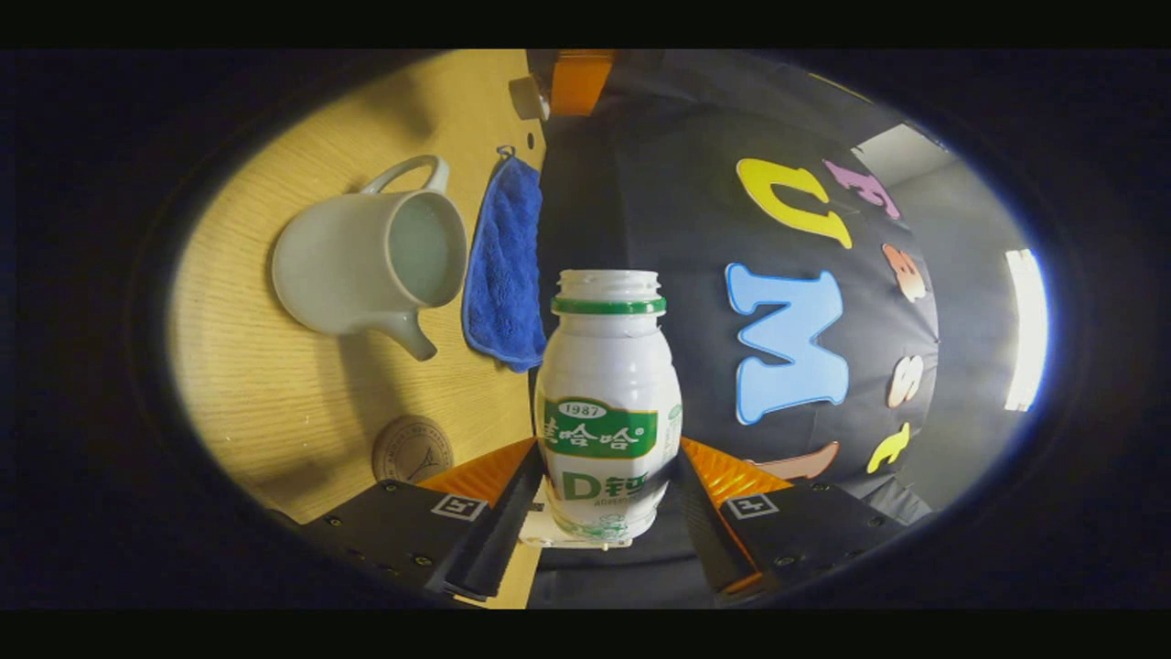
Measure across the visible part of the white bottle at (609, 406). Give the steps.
True span ≈ 5.5 cm
Edge pixels: (534, 406), (681, 406)
Apparent span = 681 − 534 = 147 px
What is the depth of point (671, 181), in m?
0.54
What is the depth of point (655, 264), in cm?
51.8
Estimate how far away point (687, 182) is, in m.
0.53
